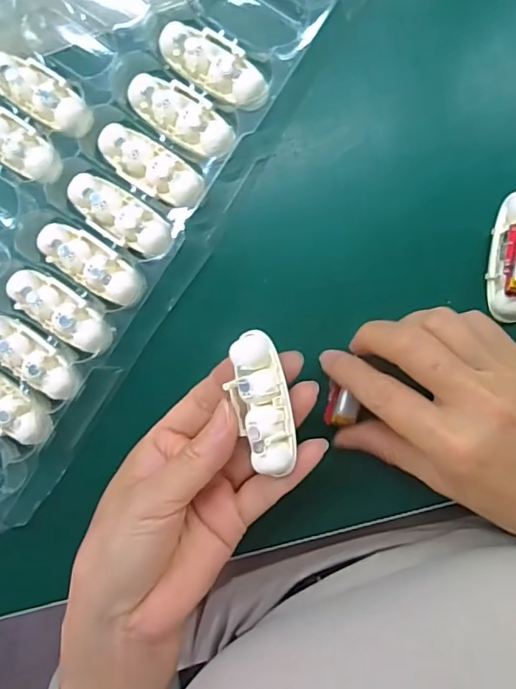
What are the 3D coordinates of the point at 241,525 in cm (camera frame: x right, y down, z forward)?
(-0.8, 8.4, 25.1)

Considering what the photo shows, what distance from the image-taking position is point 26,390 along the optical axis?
294 mm

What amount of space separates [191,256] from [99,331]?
2.49 inches

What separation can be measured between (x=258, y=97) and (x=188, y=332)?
13.3 centimetres

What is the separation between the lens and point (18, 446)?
0.970 ft

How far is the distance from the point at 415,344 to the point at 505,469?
6.1 cm

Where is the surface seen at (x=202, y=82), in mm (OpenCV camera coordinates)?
(-30, -138, 275)

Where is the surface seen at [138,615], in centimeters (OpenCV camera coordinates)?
(-5.2, 11.8, 23.7)

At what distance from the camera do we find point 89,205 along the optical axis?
0.918 ft

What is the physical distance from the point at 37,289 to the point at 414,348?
19.8cm

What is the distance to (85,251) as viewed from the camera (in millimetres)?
284

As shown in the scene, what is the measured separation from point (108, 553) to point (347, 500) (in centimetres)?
14.0

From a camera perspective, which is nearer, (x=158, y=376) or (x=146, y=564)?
(x=146, y=564)

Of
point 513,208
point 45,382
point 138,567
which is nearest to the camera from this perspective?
point 138,567

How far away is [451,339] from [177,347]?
0.494 ft

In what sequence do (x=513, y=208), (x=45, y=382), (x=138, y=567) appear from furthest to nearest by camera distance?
(x=45, y=382) → (x=513, y=208) → (x=138, y=567)

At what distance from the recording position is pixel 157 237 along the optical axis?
0.279 metres

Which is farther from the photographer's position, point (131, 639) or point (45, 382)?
point (45, 382)

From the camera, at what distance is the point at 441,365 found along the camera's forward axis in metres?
0.224

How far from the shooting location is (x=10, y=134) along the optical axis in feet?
0.922

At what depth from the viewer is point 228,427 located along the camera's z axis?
238mm

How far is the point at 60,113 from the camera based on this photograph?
280 mm

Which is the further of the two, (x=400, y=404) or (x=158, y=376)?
(x=158, y=376)
